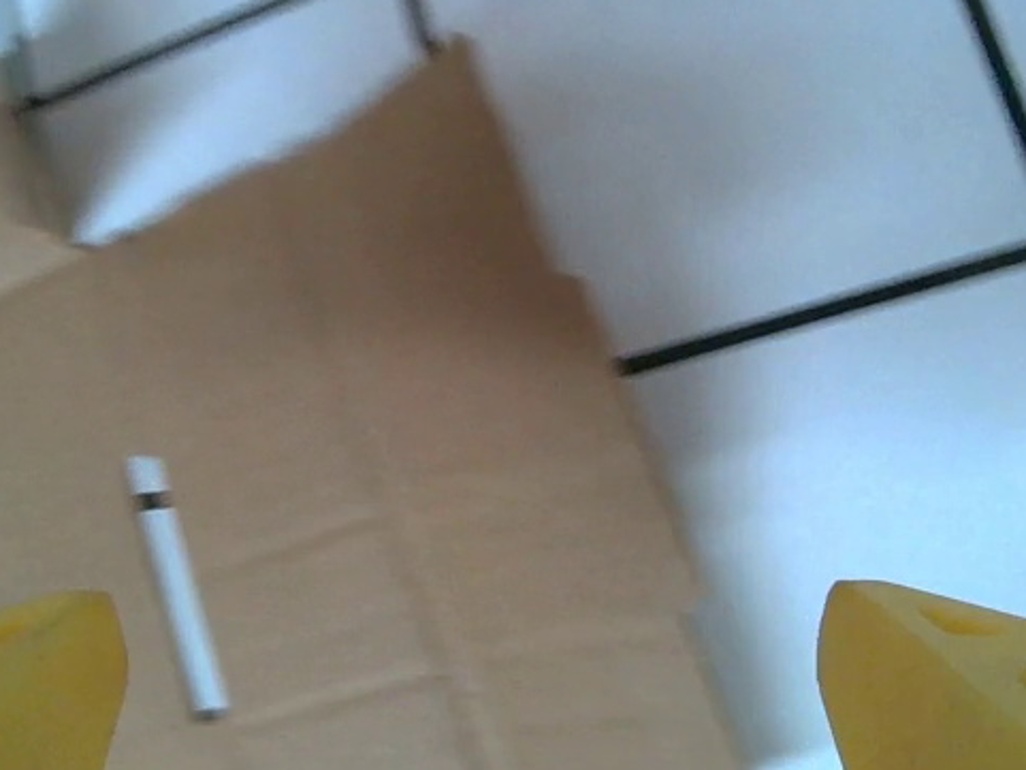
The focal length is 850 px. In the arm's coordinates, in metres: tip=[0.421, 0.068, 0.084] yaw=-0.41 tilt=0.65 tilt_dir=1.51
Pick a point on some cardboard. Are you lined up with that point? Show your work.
Cardboard: at (446, 585)
Spot straight below the gripper: (563, 549)
Offset right in the picture: about -0.024 m
Offset up in the picture: about -0.008 m
Picture right, in the arm's axes = (cos(yaw), sin(yaw)) = (cos(-0.41), sin(-0.41)) = (0.917, -0.399)
Picture up, in the arm's axes = (-sin(yaw), cos(yaw)) = (0.399, 0.917)
Move = offset right * picture right + offset up * picture up = -0.024 * (0.917, -0.399) + (-0.008) * (0.399, 0.917) = (-0.025, 0.002) m
New position = tip + move = (0.421, 0.068) + (-0.025, 0.002) = (0.396, 0.070) m
Distance to move = sqrt((-0.025)^2 + 0.002^2) = 0.025 m
Lined up (within 0.02 m)? 0.025 >= 0.02, so no
